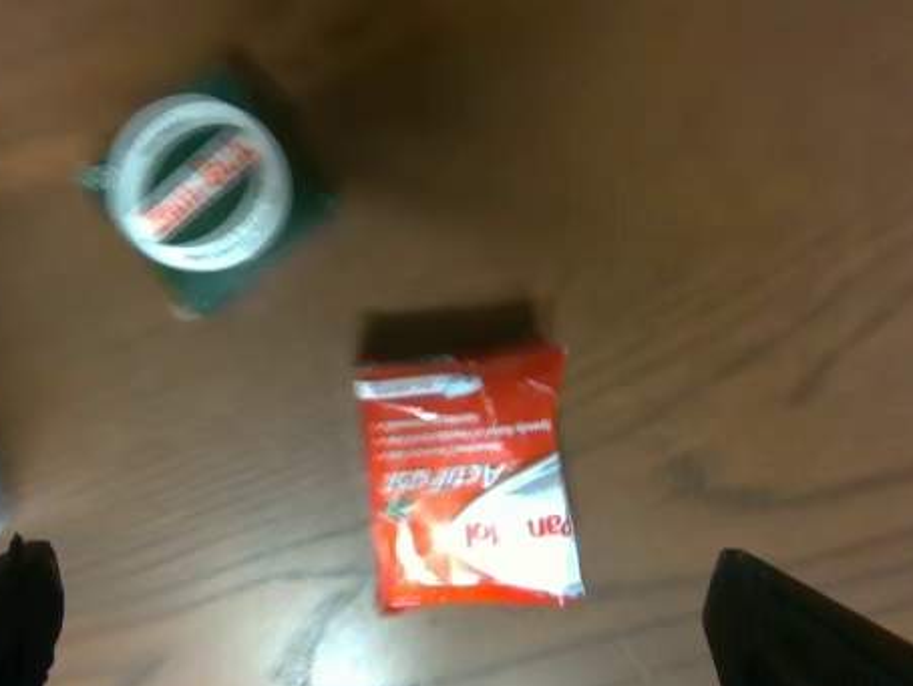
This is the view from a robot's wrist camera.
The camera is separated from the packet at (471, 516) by 208 millimetres.
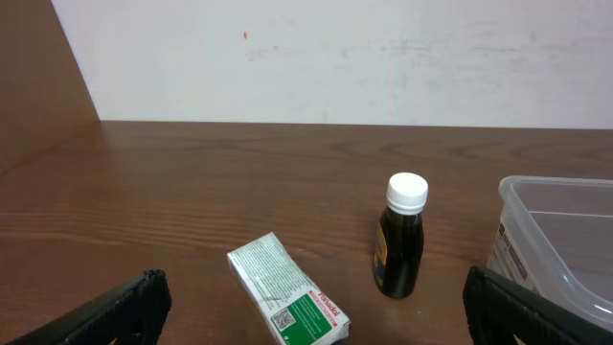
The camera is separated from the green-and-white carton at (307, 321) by 229 millimetres.
